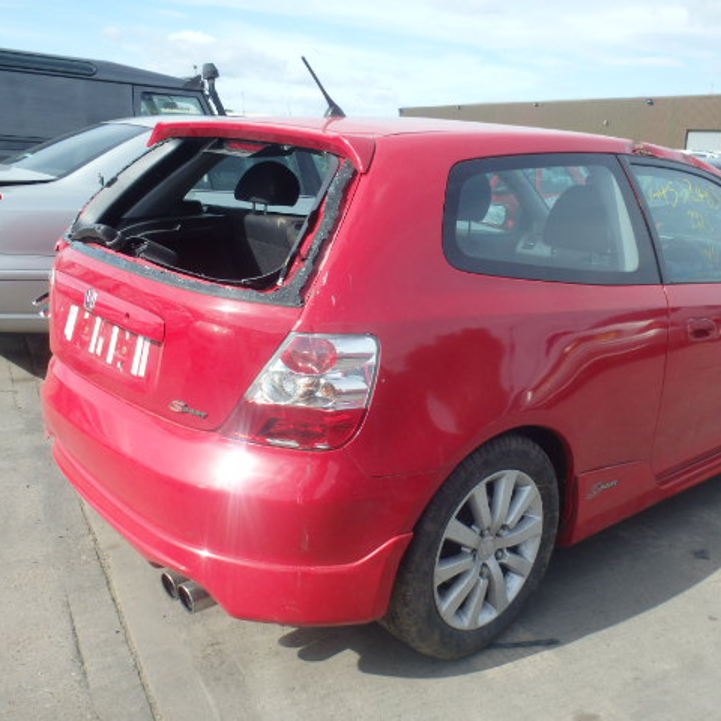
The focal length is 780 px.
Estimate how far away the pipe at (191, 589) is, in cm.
193.2
